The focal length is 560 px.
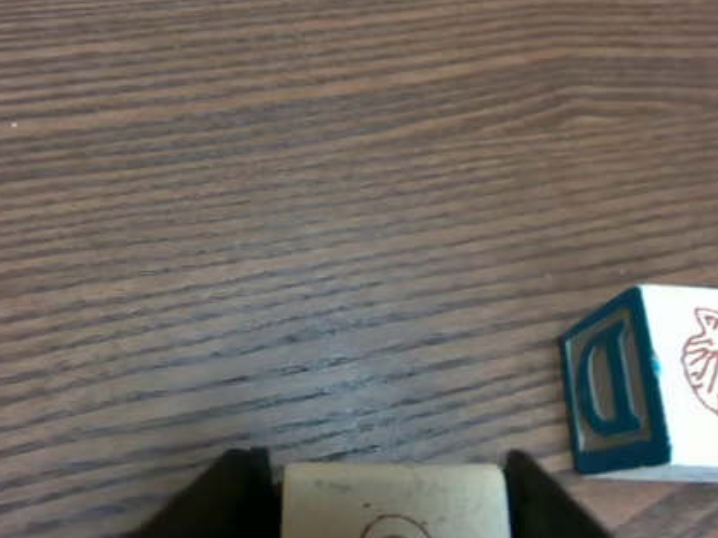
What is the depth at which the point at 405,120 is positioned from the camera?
5.43 inches

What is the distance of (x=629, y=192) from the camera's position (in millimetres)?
138

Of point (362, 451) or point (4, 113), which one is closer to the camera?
point (362, 451)

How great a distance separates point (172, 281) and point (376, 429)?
0.164ft

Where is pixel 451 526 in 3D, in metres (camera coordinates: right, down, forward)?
(0.013, 0.035, 0.074)

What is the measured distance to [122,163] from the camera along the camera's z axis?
0.402 feet

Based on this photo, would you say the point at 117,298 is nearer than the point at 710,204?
Yes

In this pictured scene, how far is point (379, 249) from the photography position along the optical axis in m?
0.122

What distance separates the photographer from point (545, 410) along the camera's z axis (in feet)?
0.364

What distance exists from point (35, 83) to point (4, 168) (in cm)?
2.4

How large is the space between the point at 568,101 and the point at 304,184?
0.075 metres

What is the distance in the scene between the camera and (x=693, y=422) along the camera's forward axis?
82mm

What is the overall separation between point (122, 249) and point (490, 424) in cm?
8.2

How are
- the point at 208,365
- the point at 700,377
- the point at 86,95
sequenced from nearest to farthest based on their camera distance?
the point at 700,377, the point at 208,365, the point at 86,95

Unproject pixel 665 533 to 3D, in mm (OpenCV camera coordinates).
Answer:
(59, 51, 104)

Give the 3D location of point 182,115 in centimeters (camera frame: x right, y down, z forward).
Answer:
(-4.1, -3.5, 13.0)

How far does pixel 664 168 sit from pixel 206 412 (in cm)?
12.5

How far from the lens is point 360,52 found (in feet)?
0.478

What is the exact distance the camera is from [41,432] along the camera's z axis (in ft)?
0.319

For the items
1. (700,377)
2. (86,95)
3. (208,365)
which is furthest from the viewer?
(86,95)

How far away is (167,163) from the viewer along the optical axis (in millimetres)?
124

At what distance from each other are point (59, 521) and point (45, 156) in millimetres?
75

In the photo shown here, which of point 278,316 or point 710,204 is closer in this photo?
point 278,316
